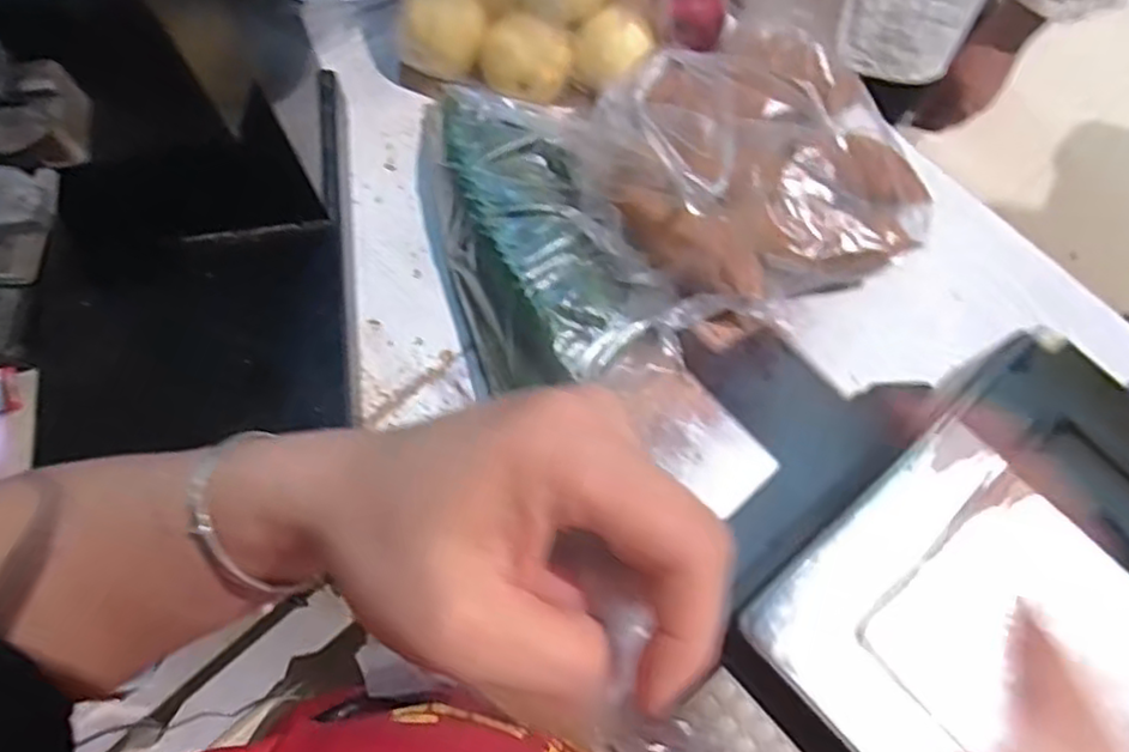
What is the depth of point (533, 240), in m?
0.641
